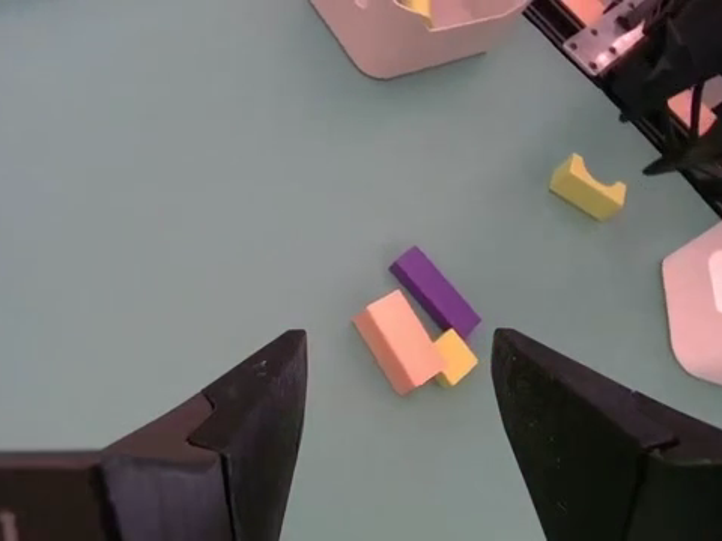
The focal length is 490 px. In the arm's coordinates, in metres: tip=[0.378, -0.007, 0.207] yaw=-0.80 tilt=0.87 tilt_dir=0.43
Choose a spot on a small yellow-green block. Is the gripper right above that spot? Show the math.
Small yellow-green block: at (455, 358)
Spot straight below the gripper: (243, 453)
Gap right in the picture ≈ 0.138 m
Gap up in the picture ≈ 0.066 m
Picture right, in the arm's axes = (cos(yaw), sin(yaw)) = (cos(-0.80), sin(-0.80)) = (0.697, -0.717)
Picture up, in the arm's axes = (-sin(yaw), cos(yaw)) = (0.717, 0.697)
Move = gap right × picture right + gap up × picture up = 0.138 × (0.697, -0.717) + 0.066 × (0.717, 0.697) = (0.144, -0.053) m
New position = tip + move = (0.378, -0.007) + (0.144, -0.053) = (0.522, -0.060) m
Distance to move = √(0.144² + (-0.053)²) = 0.153 m
Lined up (within 0.02 m)? 0.153 ≥ 0.02, so no
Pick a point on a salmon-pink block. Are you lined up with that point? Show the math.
Salmon-pink block: at (393, 338)
Spot straight below the gripper: (243, 453)
Gap right in the picture ≈ 0.085 m
Gap up in the picture ≈ 0.071 m
Picture right, in the arm's axes = (cos(yaw), sin(yaw)) = (cos(-0.80), sin(-0.80)) = (0.697, -0.717)
Picture up, in the arm's axes = (-sin(yaw), cos(yaw)) = (0.717, 0.697)
Move = gap right × picture right + gap up × picture up = 0.085 × (0.697, -0.717) + 0.071 × (0.717, 0.697) = (0.110, -0.011) m
New position = tip + move = (0.378, -0.007) + (0.110, -0.011) = (0.488, -0.018) m
Distance to move = √(0.110² + (-0.011)²) = 0.111 m
Lined up (within 0.02 m)? 0.111 ≥ 0.02, so no
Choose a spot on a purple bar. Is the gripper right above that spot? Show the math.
Purple bar: at (436, 290)
Spot straight below the gripper: (243, 453)
Gap right in the picture ≈ 0.128 m
Gap up in the picture ≈ 0.116 m
Picture right, in the arm's axes = (cos(yaw), sin(yaw)) = (cos(-0.80), sin(-0.80)) = (0.697, -0.717)
Picture up, in the arm's axes = (-sin(yaw), cos(yaw)) = (0.717, 0.697)
Move = gap right × picture right + gap up × picture up = 0.128 × (0.697, -0.717) + 0.116 × (0.717, 0.697) = (0.172, -0.011) m
New position = tip + move = (0.378, -0.007) + (0.172, -0.011) = (0.550, -0.018) m
Distance to move = √(0.172² + (-0.011)²) = 0.172 m
Lined up (within 0.02 m)? 0.172 ≥ 0.02, so no
